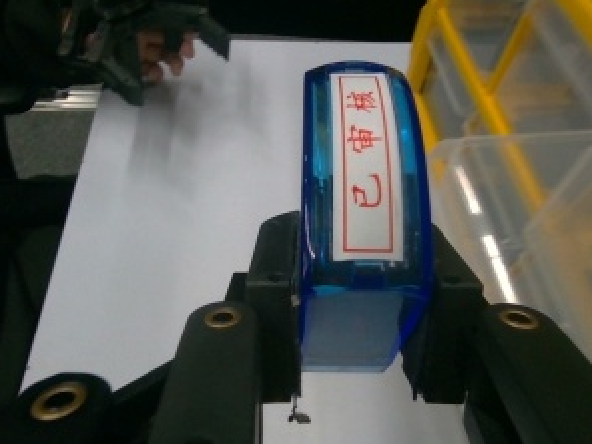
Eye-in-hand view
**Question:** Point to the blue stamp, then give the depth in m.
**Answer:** column 363, row 216, 0.074 m

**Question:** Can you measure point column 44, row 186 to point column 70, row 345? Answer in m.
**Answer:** 0.218

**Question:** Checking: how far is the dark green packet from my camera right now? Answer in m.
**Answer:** dark green packet not visible

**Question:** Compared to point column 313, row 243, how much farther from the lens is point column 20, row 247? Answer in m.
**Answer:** 0.357

